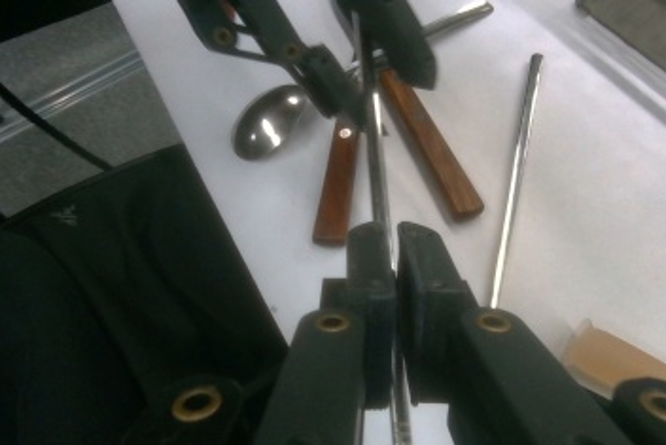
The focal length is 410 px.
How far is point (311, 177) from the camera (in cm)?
22.0
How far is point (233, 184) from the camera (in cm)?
22.2
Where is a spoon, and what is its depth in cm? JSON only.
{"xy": [269, 118], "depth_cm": 22.6}
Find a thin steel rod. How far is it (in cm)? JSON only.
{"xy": [530, 95], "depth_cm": 22.6}
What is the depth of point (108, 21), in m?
1.214
